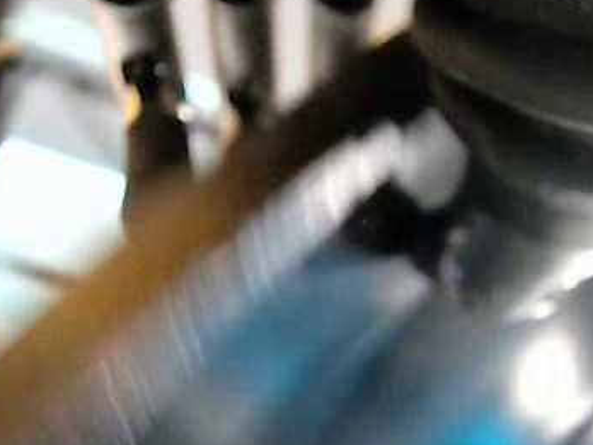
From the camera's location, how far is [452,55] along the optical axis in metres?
0.064

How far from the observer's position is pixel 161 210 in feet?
0.282

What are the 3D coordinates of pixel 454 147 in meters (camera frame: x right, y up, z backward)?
(0.028, 0.013, -0.091)

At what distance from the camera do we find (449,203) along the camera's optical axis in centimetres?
10.4

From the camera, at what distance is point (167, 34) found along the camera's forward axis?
112 millimetres

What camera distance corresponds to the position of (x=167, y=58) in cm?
11.4

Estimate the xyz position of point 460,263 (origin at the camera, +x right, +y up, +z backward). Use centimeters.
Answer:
(3.1, -0.8, -9.7)

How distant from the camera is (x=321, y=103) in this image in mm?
94

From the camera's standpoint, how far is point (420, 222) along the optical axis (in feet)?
0.382

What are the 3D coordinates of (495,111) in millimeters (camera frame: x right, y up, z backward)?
(26, 14, -68)

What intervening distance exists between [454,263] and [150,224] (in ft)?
0.188

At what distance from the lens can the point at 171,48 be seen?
0.115 m

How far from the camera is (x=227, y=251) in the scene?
3.65 inches
